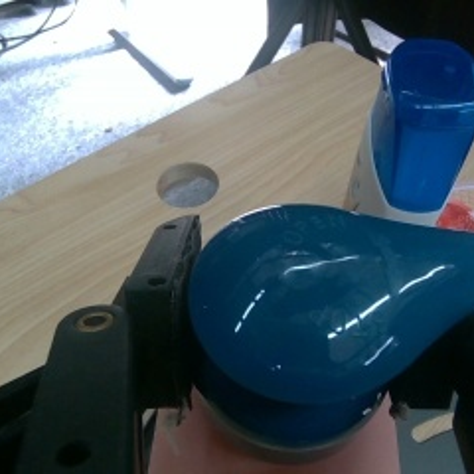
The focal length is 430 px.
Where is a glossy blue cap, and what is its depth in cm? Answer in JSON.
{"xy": [328, 289], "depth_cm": 7.3}
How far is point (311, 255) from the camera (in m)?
0.076
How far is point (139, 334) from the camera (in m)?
0.076
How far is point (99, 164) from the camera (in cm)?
36.4
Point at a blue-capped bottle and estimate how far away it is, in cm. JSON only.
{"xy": [425, 117], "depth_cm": 13.6}
